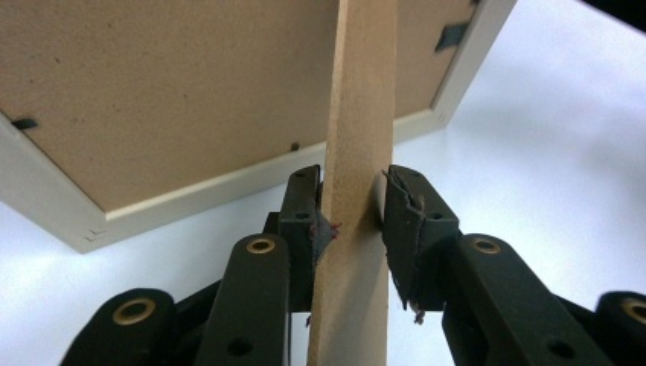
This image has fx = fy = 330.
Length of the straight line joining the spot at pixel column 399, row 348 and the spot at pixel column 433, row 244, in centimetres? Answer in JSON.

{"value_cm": 12.3}

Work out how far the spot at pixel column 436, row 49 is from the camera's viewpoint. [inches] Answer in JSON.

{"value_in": 7.6}

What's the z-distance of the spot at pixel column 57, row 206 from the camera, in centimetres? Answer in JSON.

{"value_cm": 15.2}

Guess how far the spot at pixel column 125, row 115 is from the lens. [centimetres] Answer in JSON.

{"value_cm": 13.7}

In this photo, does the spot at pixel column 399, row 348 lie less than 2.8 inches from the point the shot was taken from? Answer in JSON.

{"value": false}

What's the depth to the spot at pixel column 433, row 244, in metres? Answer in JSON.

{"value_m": 0.075}

